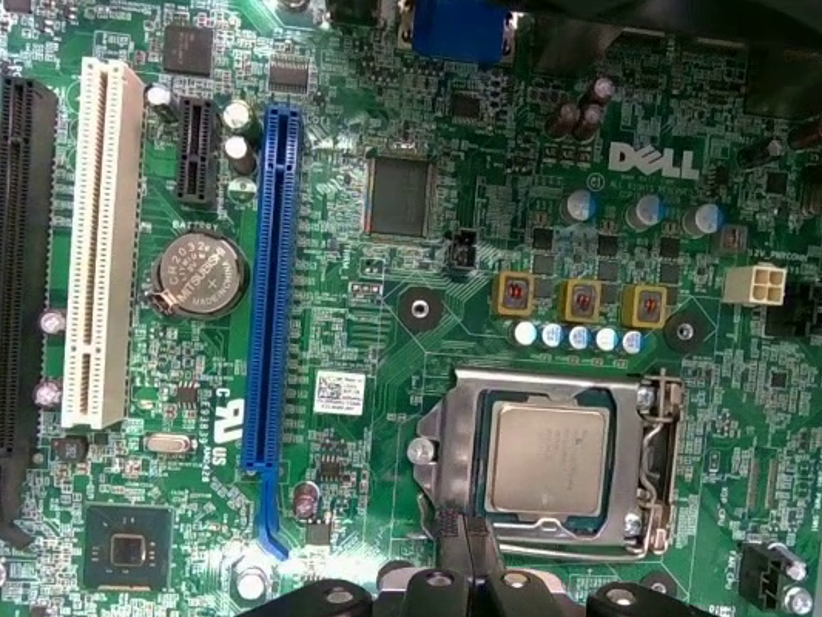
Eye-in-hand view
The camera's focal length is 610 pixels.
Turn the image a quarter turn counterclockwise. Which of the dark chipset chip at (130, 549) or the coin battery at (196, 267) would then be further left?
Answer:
the coin battery
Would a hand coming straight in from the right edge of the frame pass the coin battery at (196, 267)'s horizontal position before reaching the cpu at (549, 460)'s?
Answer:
no
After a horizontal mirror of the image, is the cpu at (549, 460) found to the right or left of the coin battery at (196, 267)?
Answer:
left
